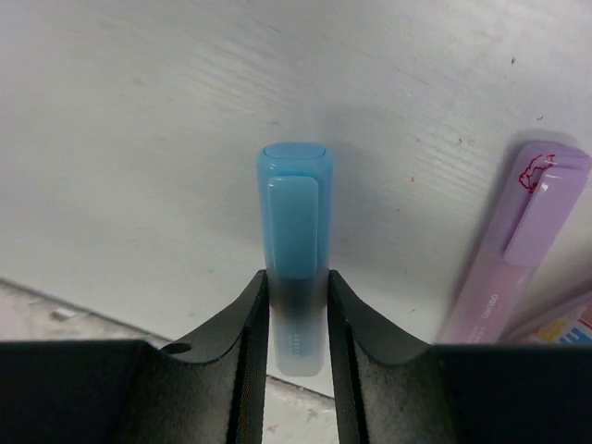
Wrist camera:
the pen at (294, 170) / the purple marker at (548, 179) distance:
8.8cm
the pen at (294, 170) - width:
2.1cm
